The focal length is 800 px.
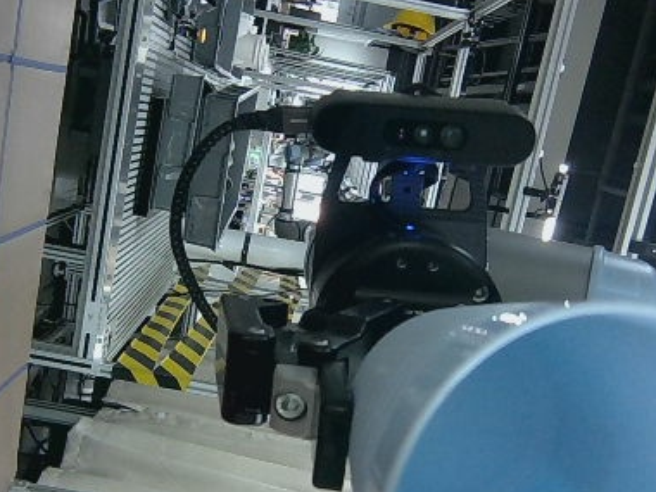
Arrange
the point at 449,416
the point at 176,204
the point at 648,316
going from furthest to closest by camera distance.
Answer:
the point at 176,204, the point at 449,416, the point at 648,316

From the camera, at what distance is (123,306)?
6.958ft

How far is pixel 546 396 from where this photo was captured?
0.20 m

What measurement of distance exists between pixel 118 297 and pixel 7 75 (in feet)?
3.69

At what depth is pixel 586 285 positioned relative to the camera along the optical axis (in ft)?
1.39

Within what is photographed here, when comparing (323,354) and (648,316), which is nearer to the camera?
(648,316)

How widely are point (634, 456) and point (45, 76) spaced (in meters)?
1.11

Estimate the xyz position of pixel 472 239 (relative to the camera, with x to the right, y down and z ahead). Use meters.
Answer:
(0.060, -0.003, 0.338)

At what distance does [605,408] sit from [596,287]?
0.25 m

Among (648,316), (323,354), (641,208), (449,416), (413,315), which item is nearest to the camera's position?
(648,316)

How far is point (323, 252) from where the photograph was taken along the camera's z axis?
336mm

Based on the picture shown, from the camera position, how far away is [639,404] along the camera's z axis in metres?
0.17

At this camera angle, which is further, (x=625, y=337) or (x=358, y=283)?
(x=358, y=283)

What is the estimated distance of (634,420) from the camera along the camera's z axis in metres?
0.18

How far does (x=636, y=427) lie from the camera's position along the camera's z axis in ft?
0.58

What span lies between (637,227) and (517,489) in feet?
4.26

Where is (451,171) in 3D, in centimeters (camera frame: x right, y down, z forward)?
(5.1, -3.0, 33.3)

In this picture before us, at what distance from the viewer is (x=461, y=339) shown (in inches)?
6.23

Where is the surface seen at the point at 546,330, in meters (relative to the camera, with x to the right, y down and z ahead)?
(0.049, 0.019, 0.181)

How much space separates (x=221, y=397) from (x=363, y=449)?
0.265 ft

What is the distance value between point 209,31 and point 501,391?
2.29 meters

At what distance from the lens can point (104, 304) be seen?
1909mm

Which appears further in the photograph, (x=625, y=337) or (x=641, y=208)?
(x=641, y=208)
